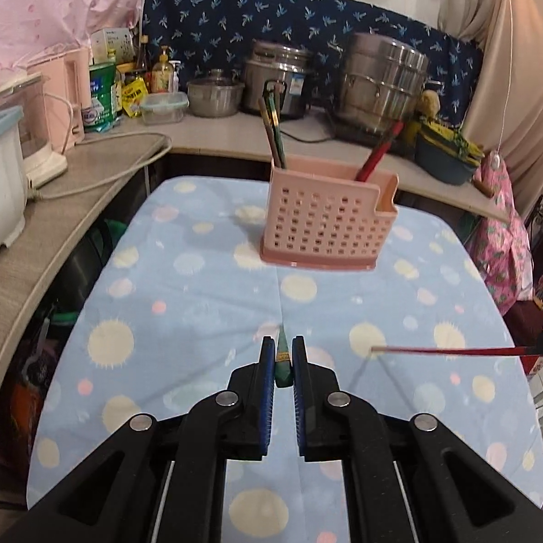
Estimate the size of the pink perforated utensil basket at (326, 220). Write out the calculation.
True size ≈ 15.7 cm
Edge pixels: (323, 268), (338, 162)
Size in pixels = √((338 - 323)² + (268 - 162)²) = 107 px
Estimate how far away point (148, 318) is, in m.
0.311
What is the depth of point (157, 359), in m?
0.277
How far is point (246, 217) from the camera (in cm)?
48.1
